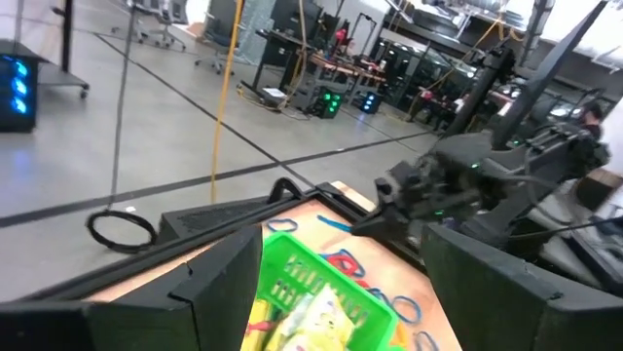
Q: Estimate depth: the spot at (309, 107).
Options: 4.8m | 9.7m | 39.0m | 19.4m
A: 4.8m
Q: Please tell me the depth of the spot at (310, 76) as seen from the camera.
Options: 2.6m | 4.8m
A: 4.8m
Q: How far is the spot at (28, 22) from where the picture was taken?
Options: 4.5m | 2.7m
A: 2.7m
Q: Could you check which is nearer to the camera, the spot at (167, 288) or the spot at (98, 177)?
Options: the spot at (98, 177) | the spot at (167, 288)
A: the spot at (167, 288)
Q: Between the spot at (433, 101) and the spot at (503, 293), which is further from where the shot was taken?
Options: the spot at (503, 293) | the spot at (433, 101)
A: the spot at (433, 101)
